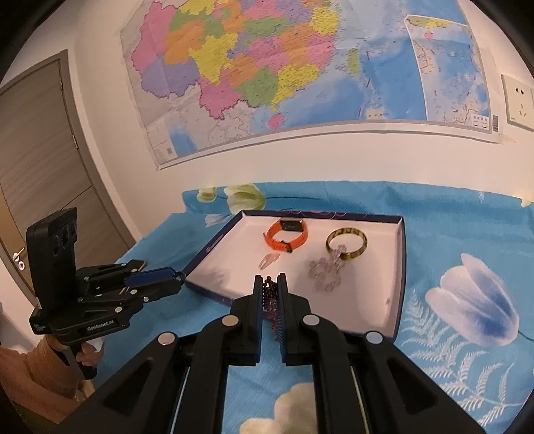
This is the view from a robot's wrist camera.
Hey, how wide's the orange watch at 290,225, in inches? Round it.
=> 3 inches
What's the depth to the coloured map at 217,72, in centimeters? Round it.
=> 33 centimeters
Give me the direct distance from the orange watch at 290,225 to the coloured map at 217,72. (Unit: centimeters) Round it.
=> 36 centimeters
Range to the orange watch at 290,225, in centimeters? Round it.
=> 34 centimeters
